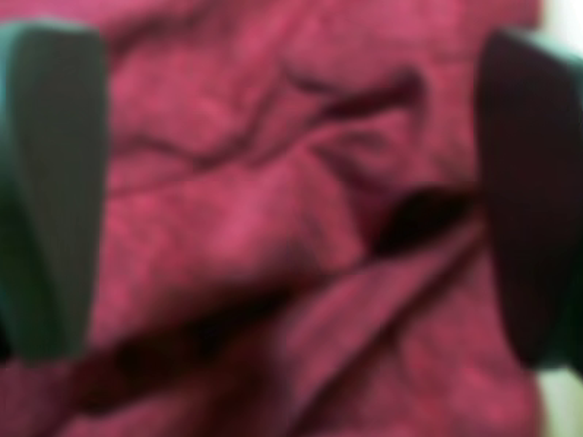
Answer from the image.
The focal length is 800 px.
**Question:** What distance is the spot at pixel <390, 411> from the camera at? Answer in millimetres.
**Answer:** 161 mm

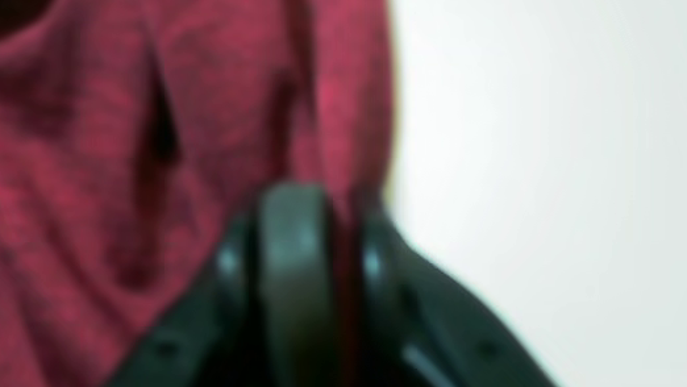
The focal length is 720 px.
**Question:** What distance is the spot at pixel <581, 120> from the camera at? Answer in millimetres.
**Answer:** 126 mm

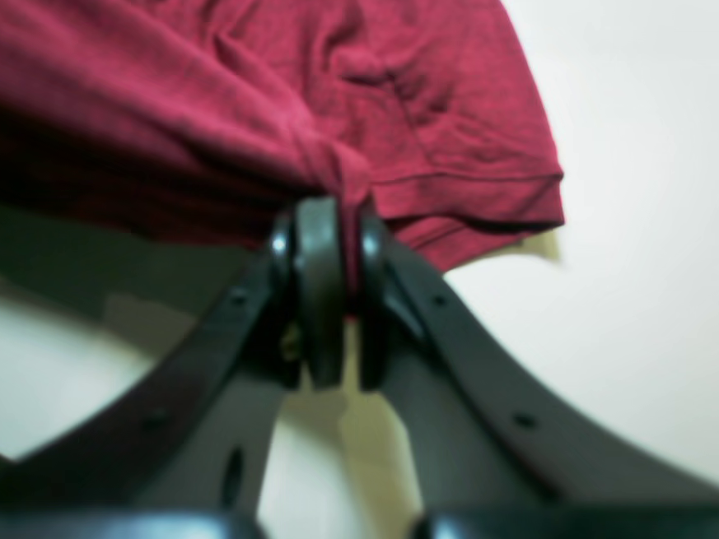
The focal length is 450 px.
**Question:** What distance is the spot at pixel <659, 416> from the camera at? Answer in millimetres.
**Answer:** 200 mm

